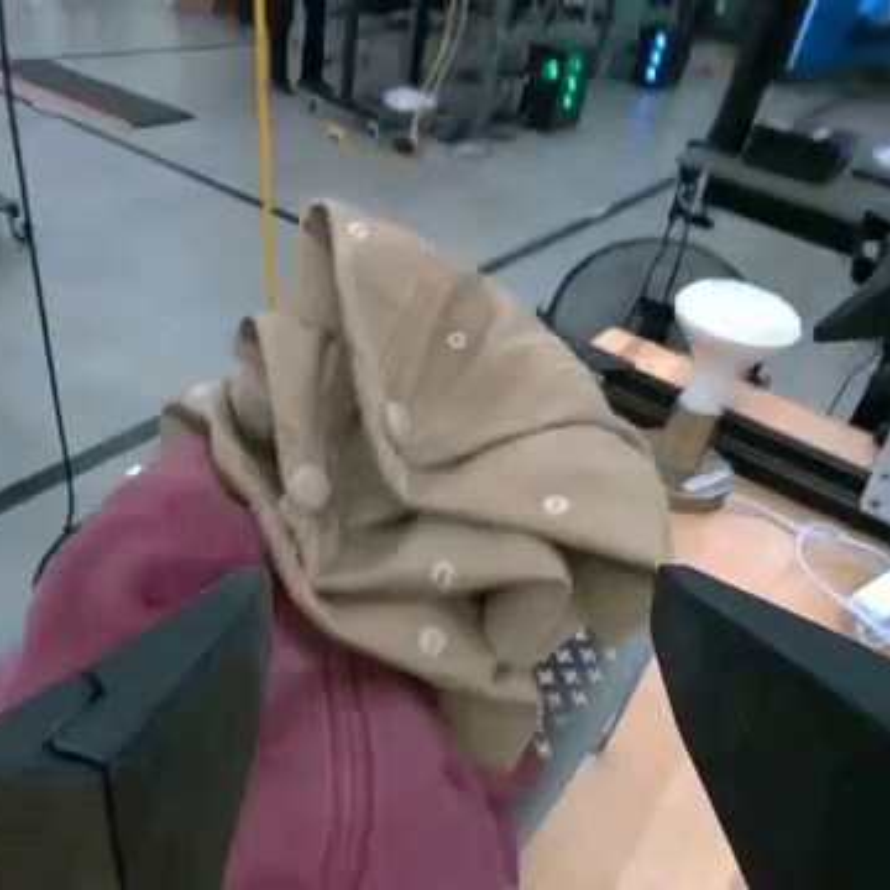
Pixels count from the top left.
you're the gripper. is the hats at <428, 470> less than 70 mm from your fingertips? no
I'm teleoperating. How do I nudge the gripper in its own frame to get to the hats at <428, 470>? right: 4 mm, down: 42 mm, forward: 155 mm
